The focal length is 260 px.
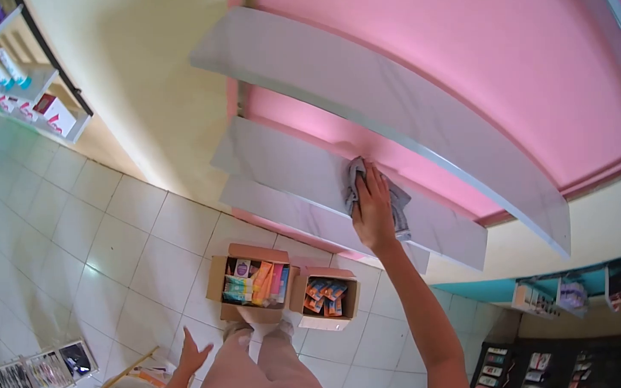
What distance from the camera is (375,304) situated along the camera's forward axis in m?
1.295

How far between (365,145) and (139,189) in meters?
1.162

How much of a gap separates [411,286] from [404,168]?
0.757 ft

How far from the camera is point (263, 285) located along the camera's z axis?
3.417 ft

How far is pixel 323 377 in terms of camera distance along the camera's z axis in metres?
1.132

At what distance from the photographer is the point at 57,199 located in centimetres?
95.2

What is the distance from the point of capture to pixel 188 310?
1035 millimetres

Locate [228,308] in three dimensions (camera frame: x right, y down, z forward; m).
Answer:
(-0.336, 0.483, 0.994)

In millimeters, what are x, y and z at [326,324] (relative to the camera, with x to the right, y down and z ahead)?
(85, 569, 1056)

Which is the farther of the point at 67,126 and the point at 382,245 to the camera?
the point at 67,126

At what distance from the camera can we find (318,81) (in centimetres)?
21.9

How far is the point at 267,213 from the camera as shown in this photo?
0.666m

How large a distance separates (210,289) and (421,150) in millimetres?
1072

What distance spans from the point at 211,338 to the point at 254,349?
22.3 centimetres

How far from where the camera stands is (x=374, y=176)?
0.454 m

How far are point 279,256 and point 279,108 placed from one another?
0.839m

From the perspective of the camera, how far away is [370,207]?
1.392 feet

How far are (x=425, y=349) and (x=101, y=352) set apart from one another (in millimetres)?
1416

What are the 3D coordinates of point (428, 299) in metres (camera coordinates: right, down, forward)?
(0.180, 0.153, 0.342)
